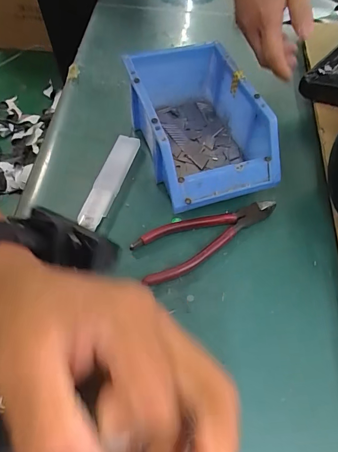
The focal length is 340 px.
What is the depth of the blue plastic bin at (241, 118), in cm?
37.3
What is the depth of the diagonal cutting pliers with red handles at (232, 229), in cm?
34.2
